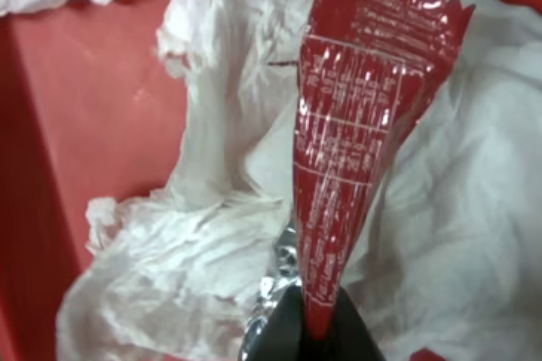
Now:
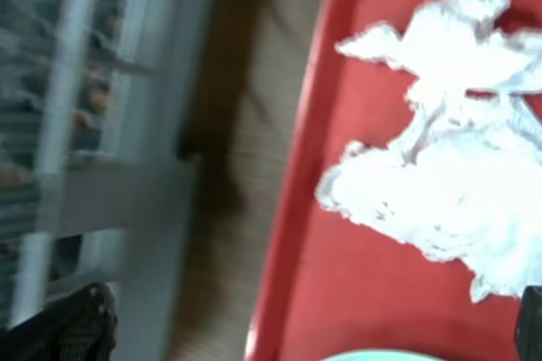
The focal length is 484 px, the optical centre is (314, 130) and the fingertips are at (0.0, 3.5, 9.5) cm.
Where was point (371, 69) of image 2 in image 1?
[64, 21]
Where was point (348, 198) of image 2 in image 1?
[145, 324]
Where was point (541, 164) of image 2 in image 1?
[516, 77]
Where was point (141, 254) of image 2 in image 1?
out of view
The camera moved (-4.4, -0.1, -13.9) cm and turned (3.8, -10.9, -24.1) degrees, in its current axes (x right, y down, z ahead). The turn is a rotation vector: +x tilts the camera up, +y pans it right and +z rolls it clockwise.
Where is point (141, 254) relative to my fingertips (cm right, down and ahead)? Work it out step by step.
Match in image 1: out of view, so can't triangulate
Depth ≈ 27.8 cm
Right of the camera = (x - centre x) × depth / focal length = (141 - 314) × 27.8 / 484 = -9.9 cm
Down from the camera = (y - centre y) × depth / focal length = (254 - 130) × 27.8 / 484 = 7.1 cm
From the fingertips = (right, down, depth) - fingertips = (-9.9, 7.1, 27.8) - (0.0, 3.5, 9.5) = (-9.9, 3.6, 18.3) cm
Between the fingers? no
